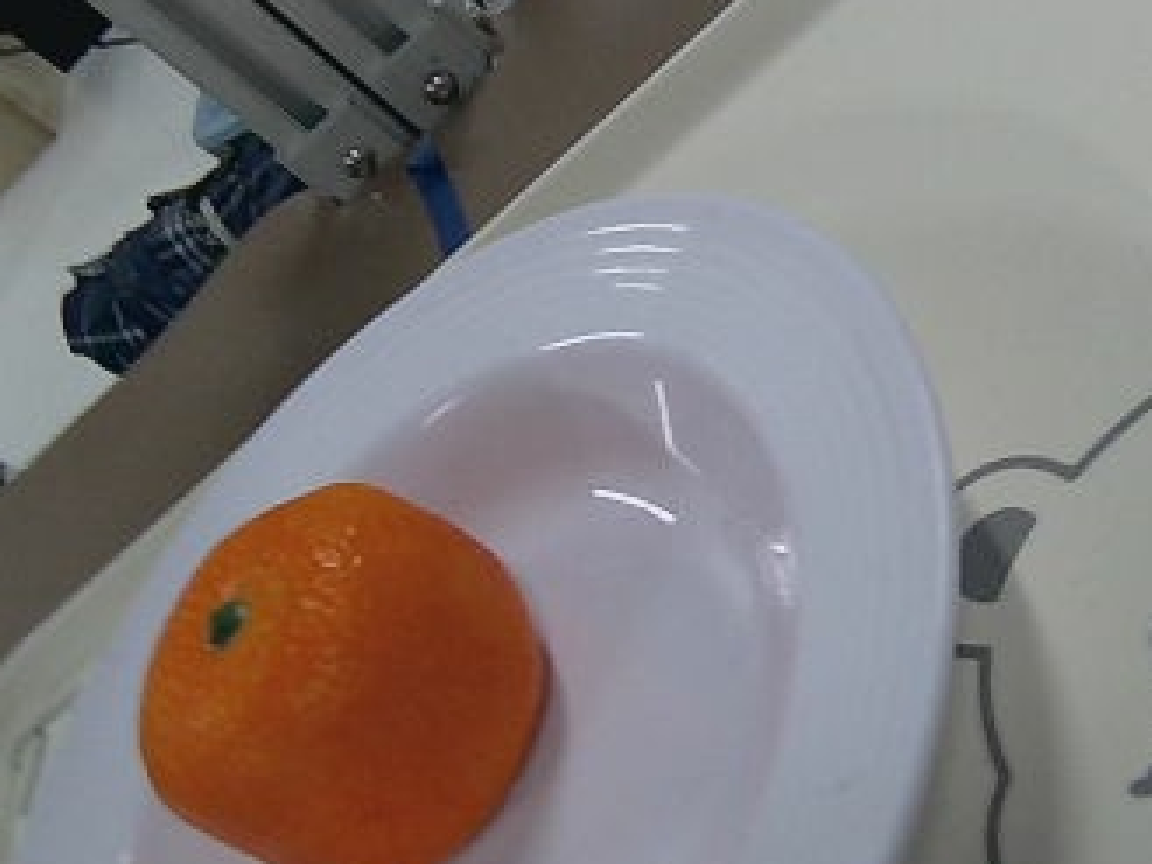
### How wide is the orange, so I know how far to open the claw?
6 centimetres

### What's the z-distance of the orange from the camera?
25 centimetres

